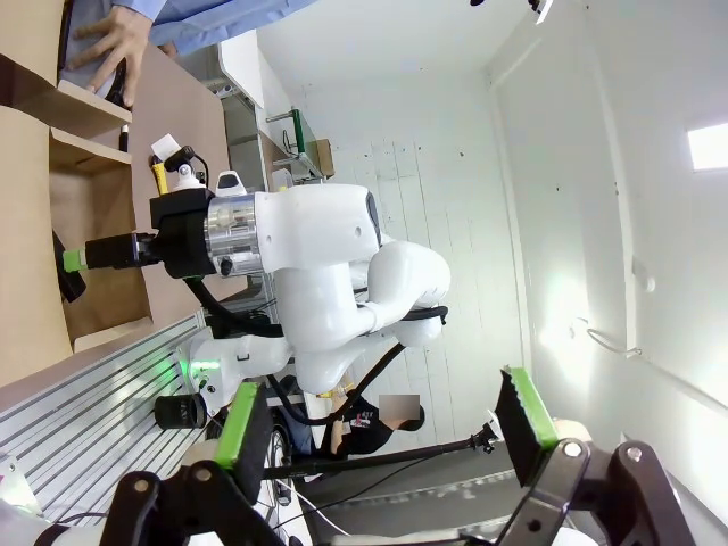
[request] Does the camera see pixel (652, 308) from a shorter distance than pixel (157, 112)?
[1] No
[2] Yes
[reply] [1] No
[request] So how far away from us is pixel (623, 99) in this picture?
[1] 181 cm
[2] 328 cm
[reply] [1] 181 cm
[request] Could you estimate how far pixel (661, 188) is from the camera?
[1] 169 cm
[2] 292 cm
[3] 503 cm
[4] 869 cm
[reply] [1] 169 cm
